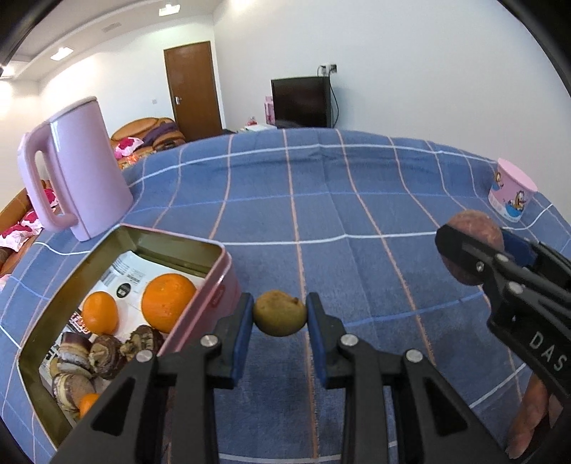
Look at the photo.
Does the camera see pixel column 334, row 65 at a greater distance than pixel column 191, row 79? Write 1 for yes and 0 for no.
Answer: 0
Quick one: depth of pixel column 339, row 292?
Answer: 0.164m
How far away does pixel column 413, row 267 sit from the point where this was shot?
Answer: 0.174m
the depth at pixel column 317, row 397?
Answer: 0.106m
